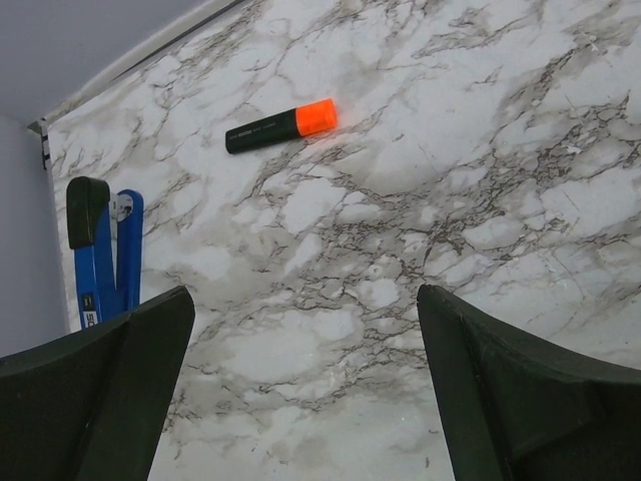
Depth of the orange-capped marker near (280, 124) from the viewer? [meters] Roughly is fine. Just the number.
0.34
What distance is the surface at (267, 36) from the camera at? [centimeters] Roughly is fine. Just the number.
40
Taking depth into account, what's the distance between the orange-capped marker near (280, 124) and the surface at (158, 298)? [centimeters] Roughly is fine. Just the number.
25
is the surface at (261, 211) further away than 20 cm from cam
yep
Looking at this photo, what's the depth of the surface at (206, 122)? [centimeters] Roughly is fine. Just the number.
39
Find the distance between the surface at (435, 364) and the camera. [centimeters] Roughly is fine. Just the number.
13
